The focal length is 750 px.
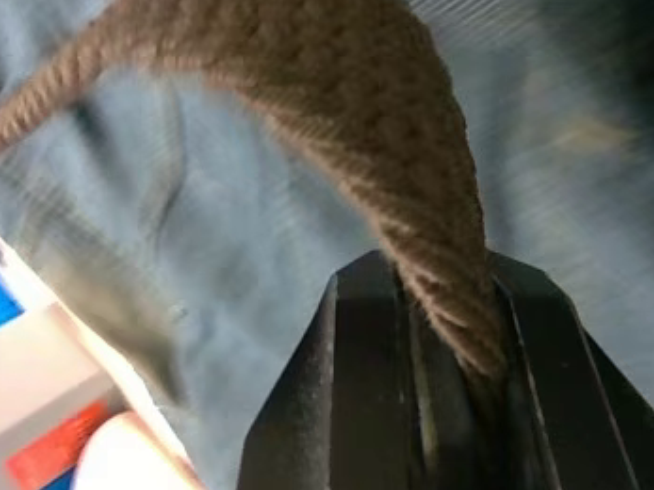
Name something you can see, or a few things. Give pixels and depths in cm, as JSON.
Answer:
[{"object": "braided belt", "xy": [340, 61], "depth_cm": 6.4}]

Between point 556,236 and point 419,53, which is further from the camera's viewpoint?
point 556,236

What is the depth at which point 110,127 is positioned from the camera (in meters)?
0.276

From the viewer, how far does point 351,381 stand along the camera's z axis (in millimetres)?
61

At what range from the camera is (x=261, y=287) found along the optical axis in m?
0.248

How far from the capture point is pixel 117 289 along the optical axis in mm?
342

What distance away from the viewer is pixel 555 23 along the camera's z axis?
0.119m

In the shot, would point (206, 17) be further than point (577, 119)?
No

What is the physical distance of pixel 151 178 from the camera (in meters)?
0.273

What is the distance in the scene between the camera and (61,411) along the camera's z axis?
540 mm

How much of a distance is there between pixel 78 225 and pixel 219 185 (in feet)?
0.418

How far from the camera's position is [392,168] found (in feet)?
0.207

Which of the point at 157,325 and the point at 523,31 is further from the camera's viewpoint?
the point at 157,325

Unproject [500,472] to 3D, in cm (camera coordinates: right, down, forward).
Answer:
(1.5, 2.0, 6.3)

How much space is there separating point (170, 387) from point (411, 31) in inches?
12.20

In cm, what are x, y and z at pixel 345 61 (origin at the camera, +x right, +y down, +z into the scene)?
(0.2, -1.6, 6.4)

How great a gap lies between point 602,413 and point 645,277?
68 millimetres
